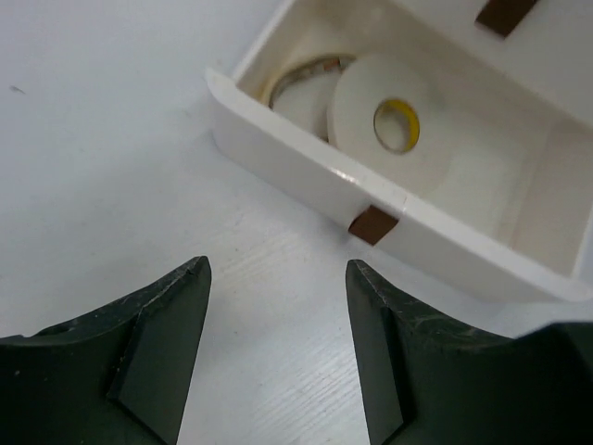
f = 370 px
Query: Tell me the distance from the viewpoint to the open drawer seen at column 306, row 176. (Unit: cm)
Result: 23.6 centimetres.
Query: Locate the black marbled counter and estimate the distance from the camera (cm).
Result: There isn't a black marbled counter in this view.
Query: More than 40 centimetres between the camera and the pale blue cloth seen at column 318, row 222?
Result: I don't see the pale blue cloth anywhere in the frame.
